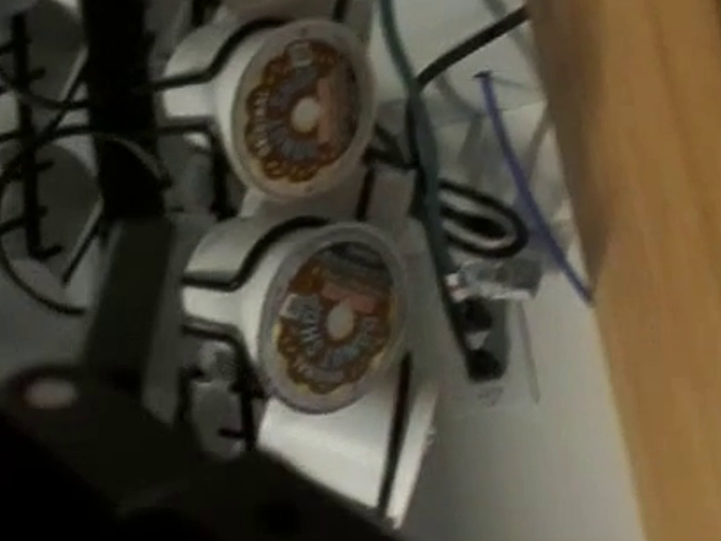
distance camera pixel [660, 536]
43.2 cm
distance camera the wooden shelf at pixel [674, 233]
39.2 cm
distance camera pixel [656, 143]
39.3 cm
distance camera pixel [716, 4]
34.2 cm
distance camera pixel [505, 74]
101.6 cm
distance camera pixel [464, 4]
87.0 cm
